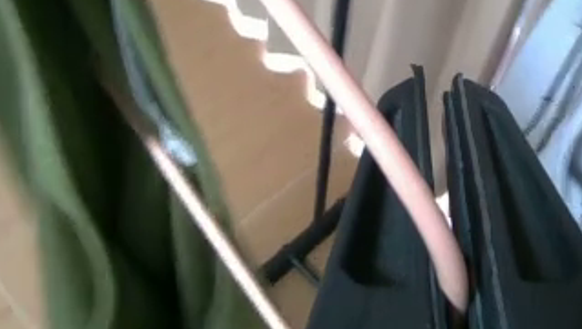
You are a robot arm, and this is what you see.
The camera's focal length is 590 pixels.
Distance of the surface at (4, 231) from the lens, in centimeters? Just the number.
126.8

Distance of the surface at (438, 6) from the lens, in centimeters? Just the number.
89.9

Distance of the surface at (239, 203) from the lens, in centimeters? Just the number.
126.2

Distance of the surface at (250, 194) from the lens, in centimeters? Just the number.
126.7

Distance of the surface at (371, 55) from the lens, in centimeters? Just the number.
110.8

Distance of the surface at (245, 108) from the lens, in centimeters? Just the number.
137.2

